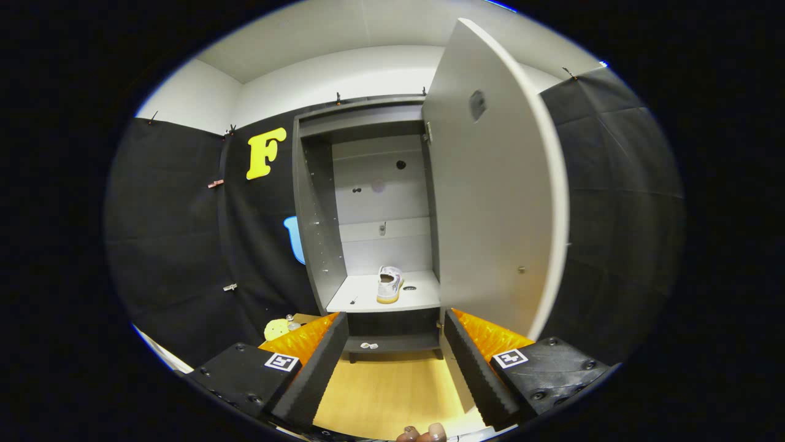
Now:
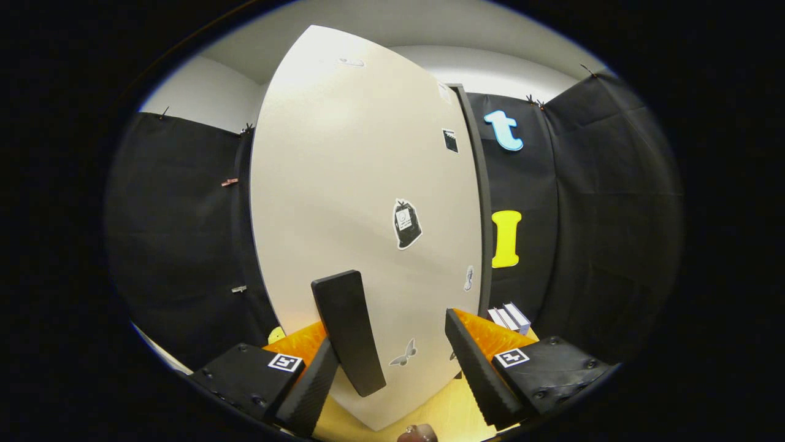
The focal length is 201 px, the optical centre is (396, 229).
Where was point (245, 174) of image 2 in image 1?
[231, 174]
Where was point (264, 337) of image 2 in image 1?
[257, 330]
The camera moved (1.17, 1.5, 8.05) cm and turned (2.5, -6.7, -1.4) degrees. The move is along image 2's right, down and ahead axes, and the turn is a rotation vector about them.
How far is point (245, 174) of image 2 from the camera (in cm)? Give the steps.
Same point in image 1: (231, 174)
Lens distortion: too large to triangulate
Estimated depth ≈ 85.3 cm
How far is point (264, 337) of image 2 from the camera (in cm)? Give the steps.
Same point in image 1: (257, 330)
Lens distortion: too large to triangulate
Estimated depth ≈ 80.0 cm
